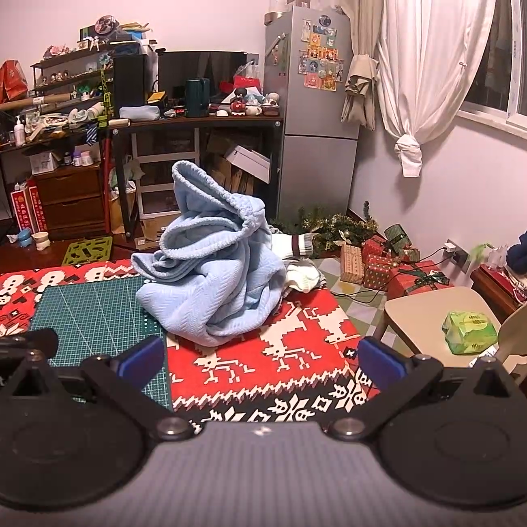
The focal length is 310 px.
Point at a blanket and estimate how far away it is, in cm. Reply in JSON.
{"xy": [216, 275], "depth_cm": 50.9}
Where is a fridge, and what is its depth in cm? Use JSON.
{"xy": [320, 145], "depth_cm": 168.4}
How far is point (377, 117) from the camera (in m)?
1.54
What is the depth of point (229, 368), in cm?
48.8
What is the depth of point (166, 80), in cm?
160.6
